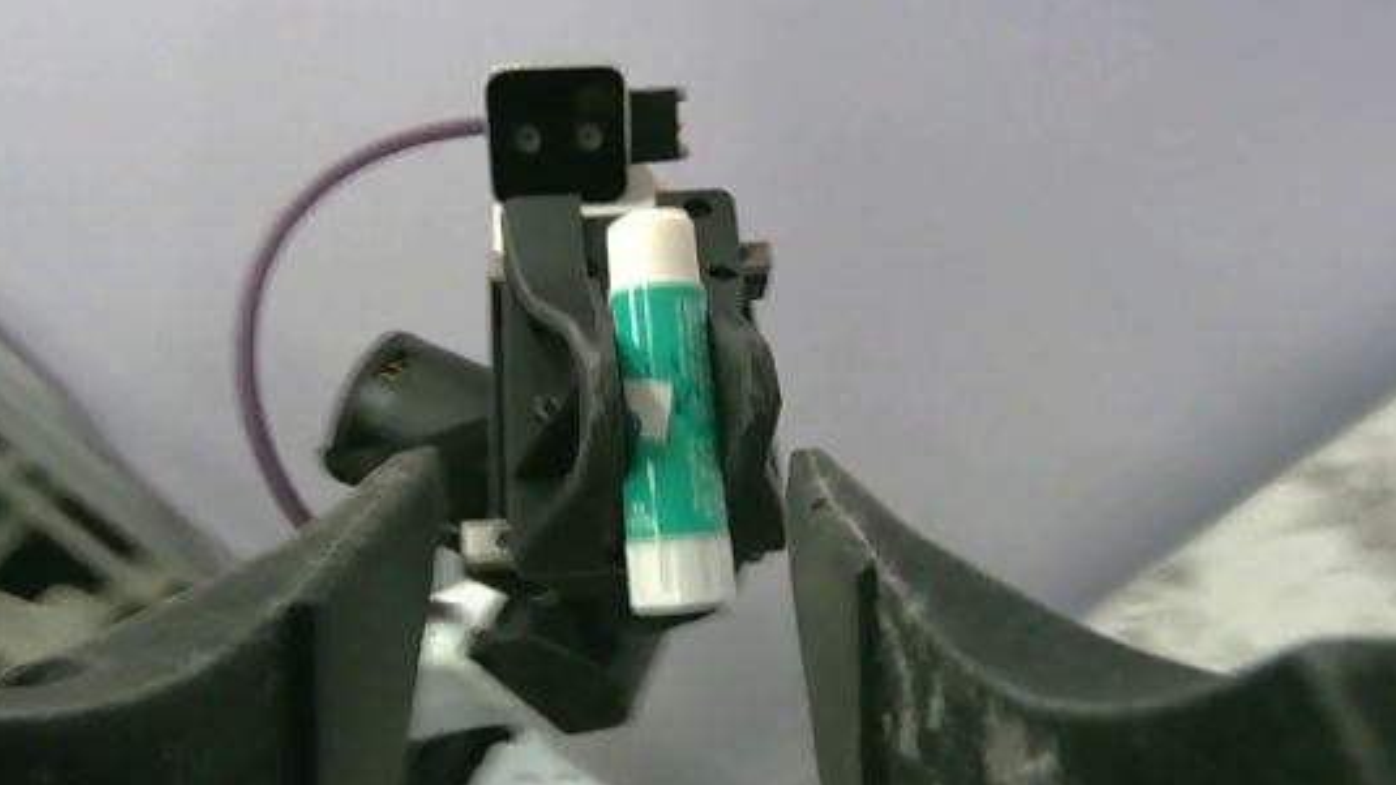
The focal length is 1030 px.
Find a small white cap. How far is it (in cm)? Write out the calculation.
Position in the image: (648, 241)
Edge pixels: (608, 251), (694, 243)
Size in pixels = sqrt((694 - 608)**2 + (251 - 243)**2) = 86 px
Real size ~ 1.7 cm
Distance = focal length * real size / size in pixels = 1030 * 1.7 / 86 = 20.4 cm
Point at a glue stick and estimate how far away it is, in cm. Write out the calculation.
Position in the image: (679, 546)
Edge pixels: (650, 210), (683, 611)
Size in pixels = sqrt((683 - 650)**2 + (611 - 210)**2) = 402 px
Real size ~ 7.5 cm
Distance = focal length * real size / size in pixels = 1030 * 7.5 / 402 = 19.2 cm
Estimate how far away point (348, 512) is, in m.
0.117
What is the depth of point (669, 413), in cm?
18.6
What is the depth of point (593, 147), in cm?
30.6
